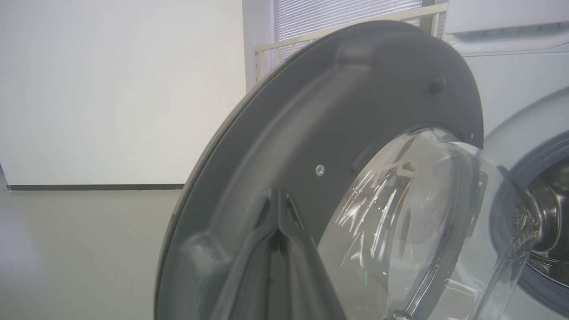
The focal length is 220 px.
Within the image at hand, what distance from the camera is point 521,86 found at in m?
0.30

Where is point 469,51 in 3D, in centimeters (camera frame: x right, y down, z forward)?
(28.4, -16.1, 32.0)

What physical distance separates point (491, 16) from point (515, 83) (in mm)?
104

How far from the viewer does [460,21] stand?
319 mm

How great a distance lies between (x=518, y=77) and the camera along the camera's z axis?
294 mm

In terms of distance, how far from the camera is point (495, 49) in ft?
0.98

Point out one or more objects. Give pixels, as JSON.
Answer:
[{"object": "washing machine door", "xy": [311, 111]}]

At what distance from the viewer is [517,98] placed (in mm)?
302

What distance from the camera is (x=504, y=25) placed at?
28.8 centimetres

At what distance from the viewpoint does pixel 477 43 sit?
1.021ft

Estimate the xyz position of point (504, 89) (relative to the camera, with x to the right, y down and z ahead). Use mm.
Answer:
(328, -100, 307)

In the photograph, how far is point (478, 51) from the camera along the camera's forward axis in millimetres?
313
